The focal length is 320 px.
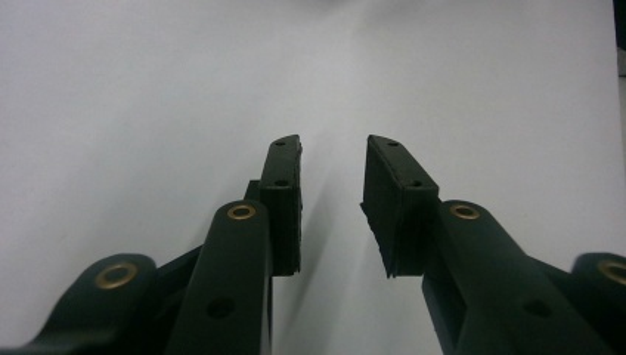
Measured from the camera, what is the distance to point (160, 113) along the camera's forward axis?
0.14m

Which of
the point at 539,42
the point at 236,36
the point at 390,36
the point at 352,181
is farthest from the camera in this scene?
the point at 539,42

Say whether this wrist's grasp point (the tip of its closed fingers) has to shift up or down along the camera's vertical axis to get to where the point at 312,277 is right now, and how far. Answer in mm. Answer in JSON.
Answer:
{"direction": "down", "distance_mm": 43}

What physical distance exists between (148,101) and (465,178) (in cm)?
15.3

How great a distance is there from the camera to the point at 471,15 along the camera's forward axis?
21.5cm

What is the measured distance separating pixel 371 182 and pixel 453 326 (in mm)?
49

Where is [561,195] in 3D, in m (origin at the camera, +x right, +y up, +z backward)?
(0.128, -0.009, -0.164)

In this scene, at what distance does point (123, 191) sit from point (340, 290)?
0.304 ft

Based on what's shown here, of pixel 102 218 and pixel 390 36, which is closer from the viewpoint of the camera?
pixel 102 218

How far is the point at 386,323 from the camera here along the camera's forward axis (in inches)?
4.77

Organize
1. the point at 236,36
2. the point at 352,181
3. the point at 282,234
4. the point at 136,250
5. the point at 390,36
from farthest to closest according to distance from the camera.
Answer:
the point at 390,36, the point at 236,36, the point at 352,181, the point at 136,250, the point at 282,234

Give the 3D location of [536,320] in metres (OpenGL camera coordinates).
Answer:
(0.034, -0.022, -0.049)

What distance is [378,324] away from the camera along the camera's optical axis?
0.395 feet

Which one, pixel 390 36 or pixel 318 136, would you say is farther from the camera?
pixel 390 36

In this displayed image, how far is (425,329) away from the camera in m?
0.12

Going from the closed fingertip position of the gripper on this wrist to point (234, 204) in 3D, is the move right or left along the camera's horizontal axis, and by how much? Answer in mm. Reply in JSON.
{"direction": "left", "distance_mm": 24}

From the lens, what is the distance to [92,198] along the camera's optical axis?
12.1 centimetres

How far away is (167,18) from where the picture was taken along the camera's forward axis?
6.45 inches

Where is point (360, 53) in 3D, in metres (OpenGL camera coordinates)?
(0.027, 0.069, -0.179)

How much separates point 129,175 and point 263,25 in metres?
0.10

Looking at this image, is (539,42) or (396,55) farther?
(539,42)

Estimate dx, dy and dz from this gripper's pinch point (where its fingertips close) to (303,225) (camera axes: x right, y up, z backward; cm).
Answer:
(-0.9, -2.4, -2.4)

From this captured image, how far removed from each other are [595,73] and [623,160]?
0.225ft

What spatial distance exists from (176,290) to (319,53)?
14.3cm

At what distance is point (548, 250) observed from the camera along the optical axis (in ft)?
0.49

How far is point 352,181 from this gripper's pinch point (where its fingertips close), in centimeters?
4.0

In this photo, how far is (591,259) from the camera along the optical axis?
0.06 metres
